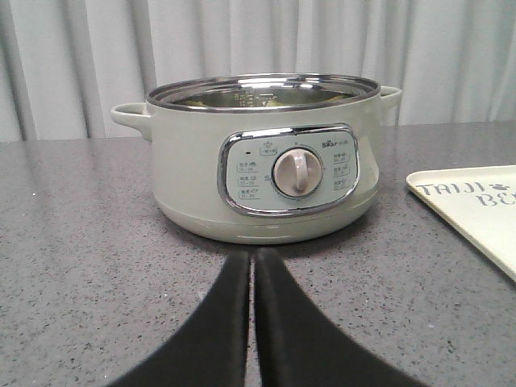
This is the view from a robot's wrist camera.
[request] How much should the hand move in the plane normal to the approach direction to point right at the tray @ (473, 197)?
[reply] 256 millimetres to the right, then 113 millimetres down
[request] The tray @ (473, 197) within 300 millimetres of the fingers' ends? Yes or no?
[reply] no
